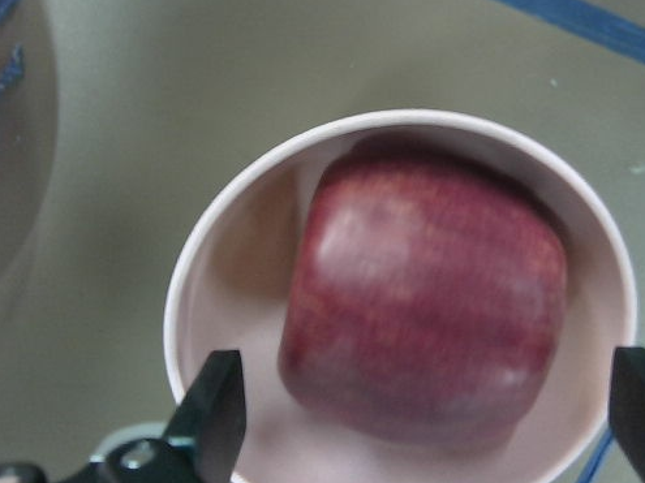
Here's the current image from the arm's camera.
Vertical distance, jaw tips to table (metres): 0.053
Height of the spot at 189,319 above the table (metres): 0.050
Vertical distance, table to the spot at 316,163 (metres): 0.031
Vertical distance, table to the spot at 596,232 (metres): 0.044
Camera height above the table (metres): 0.192
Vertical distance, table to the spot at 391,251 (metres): 0.062
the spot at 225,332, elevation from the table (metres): 0.036
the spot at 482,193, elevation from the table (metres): 0.052
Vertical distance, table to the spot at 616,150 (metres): 0.000
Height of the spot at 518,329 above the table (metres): 0.067
